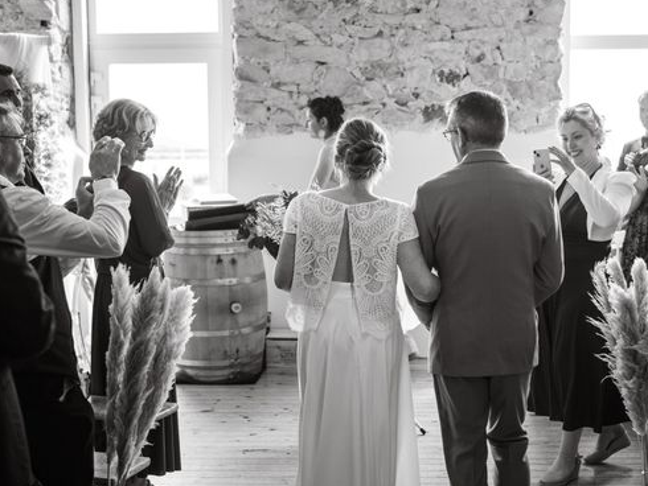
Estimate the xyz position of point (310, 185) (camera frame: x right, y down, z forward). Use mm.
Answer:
(-92, -382, 6198)

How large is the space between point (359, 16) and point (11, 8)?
2415 millimetres

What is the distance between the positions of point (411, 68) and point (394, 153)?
2.02 feet

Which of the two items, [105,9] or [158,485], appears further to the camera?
[105,9]

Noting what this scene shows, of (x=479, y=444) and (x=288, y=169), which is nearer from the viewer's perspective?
(x=479, y=444)

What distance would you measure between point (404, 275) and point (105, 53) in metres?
4.67

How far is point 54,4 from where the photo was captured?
656 centimetres

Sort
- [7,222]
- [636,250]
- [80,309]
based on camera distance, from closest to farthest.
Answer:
[7,222]
[636,250]
[80,309]

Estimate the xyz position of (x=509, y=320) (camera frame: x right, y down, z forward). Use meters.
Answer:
(0.59, 0.24, 2.94)

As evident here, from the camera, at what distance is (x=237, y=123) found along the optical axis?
683cm

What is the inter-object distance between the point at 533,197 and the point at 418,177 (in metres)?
3.78

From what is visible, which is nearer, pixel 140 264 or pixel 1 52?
pixel 140 264

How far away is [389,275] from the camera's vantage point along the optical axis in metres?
3.02

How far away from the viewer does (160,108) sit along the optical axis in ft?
23.2

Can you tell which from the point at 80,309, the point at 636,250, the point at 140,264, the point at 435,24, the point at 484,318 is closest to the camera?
the point at 484,318

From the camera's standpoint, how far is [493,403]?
3.01m

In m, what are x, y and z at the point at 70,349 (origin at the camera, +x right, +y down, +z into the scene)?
(-0.71, 0.30, 2.62)

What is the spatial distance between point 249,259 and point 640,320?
119 inches

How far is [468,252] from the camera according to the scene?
2913mm

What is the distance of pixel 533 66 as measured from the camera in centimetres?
656

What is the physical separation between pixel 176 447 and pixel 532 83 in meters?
3.89

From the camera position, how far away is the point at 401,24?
6577mm

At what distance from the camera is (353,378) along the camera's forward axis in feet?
9.98
